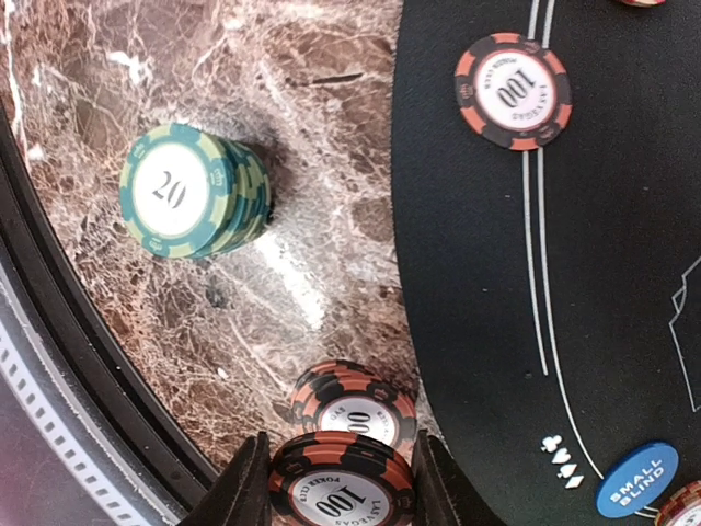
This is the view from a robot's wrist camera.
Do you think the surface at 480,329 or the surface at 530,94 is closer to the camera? The surface at 480,329 and the surface at 530,94 differ in depth, and the closer of them is the surface at 530,94.
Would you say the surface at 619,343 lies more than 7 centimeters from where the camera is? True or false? true
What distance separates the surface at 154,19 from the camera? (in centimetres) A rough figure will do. Along the camera's viewing axis, the surface at 154,19 is 12 centimeters out.
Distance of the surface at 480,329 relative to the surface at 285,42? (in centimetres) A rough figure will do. A straight line from the surface at 285,42 to the surface at 480,329 would be 12 centimeters long.
